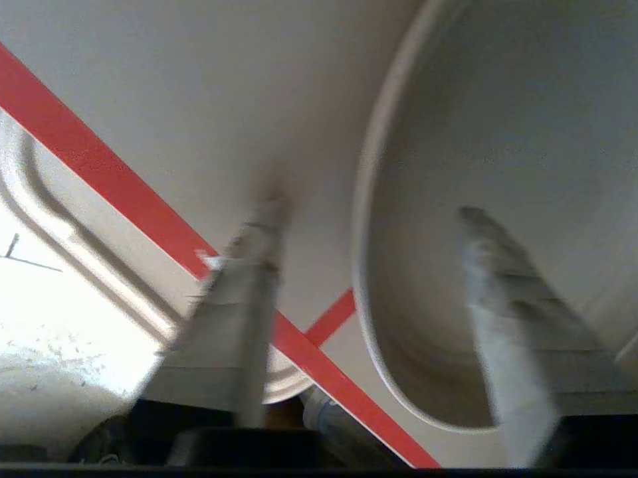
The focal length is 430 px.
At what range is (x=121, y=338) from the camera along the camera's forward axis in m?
0.650

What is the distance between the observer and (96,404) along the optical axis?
660 millimetres

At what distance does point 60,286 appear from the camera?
0.583 m

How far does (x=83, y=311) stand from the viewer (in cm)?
60.6

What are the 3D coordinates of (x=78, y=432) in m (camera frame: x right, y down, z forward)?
(-0.367, 0.296, 0.664)

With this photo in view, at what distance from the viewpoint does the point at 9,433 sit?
2.029ft

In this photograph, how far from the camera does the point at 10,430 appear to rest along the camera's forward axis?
618mm

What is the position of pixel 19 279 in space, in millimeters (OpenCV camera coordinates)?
(-379, 51, 557)

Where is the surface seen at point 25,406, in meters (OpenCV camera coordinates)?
(-0.413, 0.237, 0.615)

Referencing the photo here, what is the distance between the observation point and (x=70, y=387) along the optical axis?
634mm

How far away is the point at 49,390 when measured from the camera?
0.622 metres

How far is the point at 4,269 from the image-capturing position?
0.547m

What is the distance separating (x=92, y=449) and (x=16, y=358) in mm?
194
